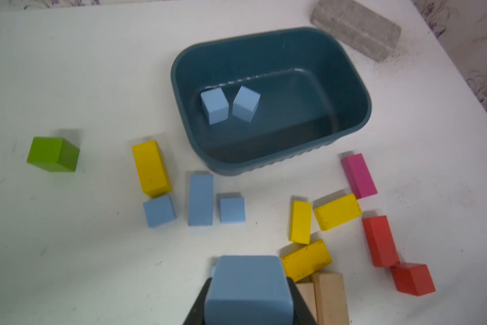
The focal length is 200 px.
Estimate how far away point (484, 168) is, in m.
0.35
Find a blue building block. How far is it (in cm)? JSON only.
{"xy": [249, 303], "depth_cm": 7.1}
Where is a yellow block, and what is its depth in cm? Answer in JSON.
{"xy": [151, 170], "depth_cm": 23.5}
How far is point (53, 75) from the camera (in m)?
0.28
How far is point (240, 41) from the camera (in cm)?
26.8
